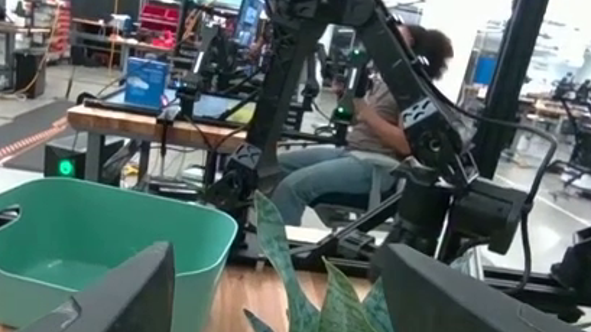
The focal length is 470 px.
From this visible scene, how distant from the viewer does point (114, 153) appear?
2.014 m

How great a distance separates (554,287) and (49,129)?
4.446 metres

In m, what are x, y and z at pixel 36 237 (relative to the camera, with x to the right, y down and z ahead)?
(-0.339, 0.093, 0.577)

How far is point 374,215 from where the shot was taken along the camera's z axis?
73.9 centimetres

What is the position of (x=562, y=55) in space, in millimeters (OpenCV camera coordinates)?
(2744, -1137, 5153)

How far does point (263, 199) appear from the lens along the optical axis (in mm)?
307

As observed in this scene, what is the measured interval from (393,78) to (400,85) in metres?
0.014

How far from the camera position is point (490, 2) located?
4949 millimetres

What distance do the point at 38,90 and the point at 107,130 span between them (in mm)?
4253

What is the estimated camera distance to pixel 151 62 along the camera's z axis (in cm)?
198.9

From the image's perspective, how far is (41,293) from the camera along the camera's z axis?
17.26 inches

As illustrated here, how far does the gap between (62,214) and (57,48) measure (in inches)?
208.22

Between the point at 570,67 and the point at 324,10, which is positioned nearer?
the point at 324,10

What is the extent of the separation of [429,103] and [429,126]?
0.094 ft

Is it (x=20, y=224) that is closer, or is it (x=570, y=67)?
(x=20, y=224)

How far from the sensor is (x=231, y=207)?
0.715 m

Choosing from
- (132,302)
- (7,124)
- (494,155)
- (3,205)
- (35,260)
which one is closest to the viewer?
(132,302)

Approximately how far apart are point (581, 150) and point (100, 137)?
5.140 m

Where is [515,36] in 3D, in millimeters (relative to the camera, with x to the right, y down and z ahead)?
(305, -181, 694)

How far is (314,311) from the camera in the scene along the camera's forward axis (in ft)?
0.985

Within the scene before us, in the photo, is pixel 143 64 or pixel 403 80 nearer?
pixel 403 80

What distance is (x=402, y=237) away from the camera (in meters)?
0.659

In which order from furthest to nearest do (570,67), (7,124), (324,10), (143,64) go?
(570,67)
(7,124)
(143,64)
(324,10)
